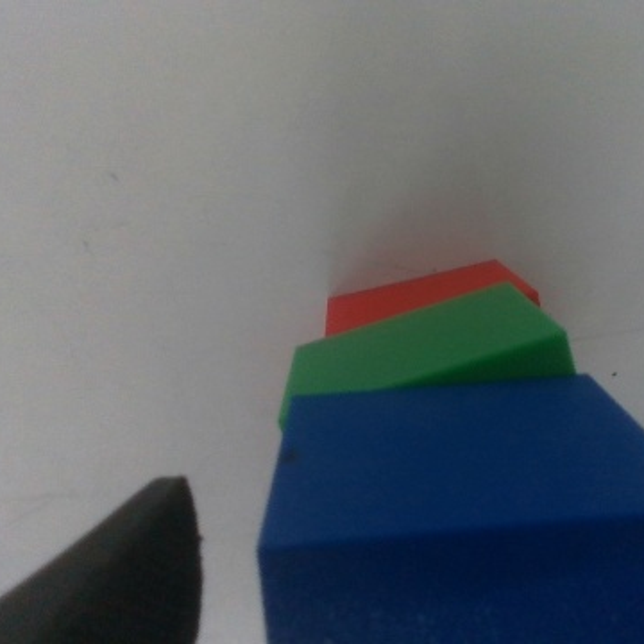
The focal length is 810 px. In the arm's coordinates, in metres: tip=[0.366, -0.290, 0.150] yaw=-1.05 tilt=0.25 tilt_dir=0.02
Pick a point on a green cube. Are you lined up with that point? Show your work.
Green cube: pixel (415, 358)
Going straight down, the gripper lands at: (458, 520)
Gap right in the picture ≈ -0.001 m
Gap up in the picture ≈ 0.017 m
Picture right, in the arm's axes = (cos(yaw), sin(yaw)) = (cos(-1.05), sin(-1.05)) = (0.498, -0.867)
Picture up, in the arm's axes = (-sin(yaw), cos(yaw)) = (0.867, 0.498)
Move = gap right × picture right + gap up × picture up = -0.001 × (0.498, -0.867) + 0.017 × (0.867, 0.498) = (0.014, 0.009) m
Target = tip + move = (0.366, -0.290) + (0.014, 0.009) = (0.380, -0.281) m
Distance to move = √(0.014² + 0.009²) = 0.017 m
Lined up (within 0.02 m)? 0.017 < 0.02, so yes
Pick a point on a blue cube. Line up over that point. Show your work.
Blue cube: pixel (476, 501)
Going straight down, the gripper lands at: (458, 520)
Gap right in the picture ≈ 0.001 m
Gap up in the picture ≈ 0.009 m
Picture right, in the arm's axes = (cos(yaw), sin(yaw)) = (cos(-1.05), sin(-1.05)) = (0.498, -0.867)
Picture up, in the arm's axes = (-sin(yaw), cos(yaw)) = (0.867, 0.498)
Move = gap right × picture right + gap up × picture up = 0.001 × (0.498, -0.867) + 0.009 × (0.867, 0.498) = (0.008, 0.004) m
Target = tip + move = (0.366, -0.290) + (0.008, 0.004) = (0.374, -0.286) m
Distance to move = √(0.008² + 0.004²) = 0.009 m
Lined up to begin with (within 0.02 m)? 0.009 < 0.02, so yes
